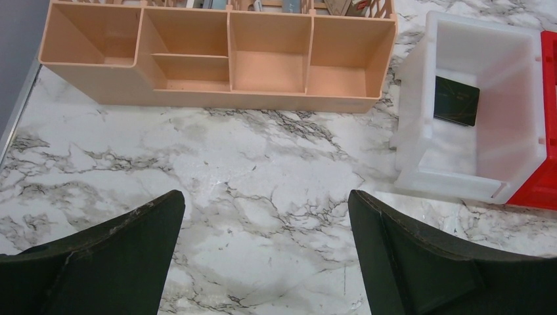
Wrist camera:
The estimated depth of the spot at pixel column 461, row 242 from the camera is 0.080 meters.
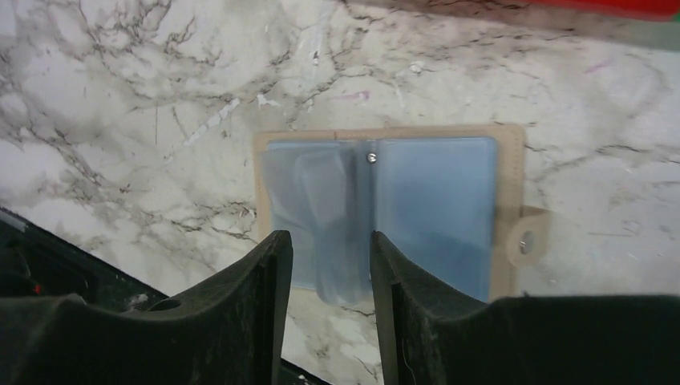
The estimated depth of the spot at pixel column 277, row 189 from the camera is 0.226 meters.
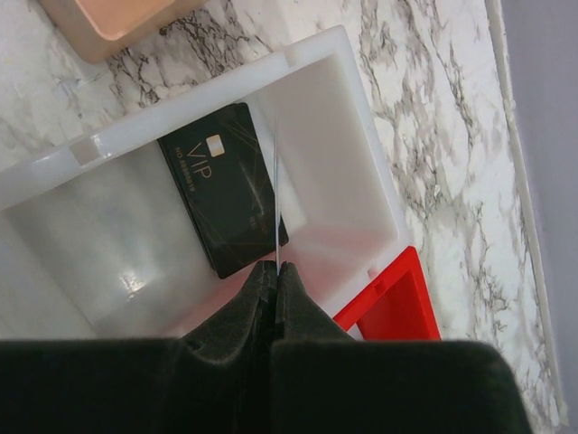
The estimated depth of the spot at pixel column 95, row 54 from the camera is 0.175 meters.
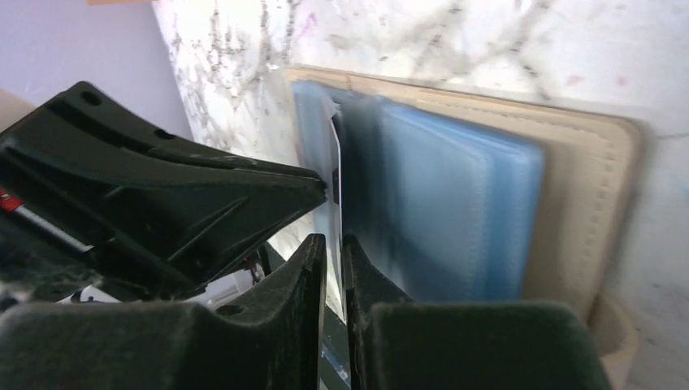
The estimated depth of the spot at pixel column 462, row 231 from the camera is 0.104 meters.
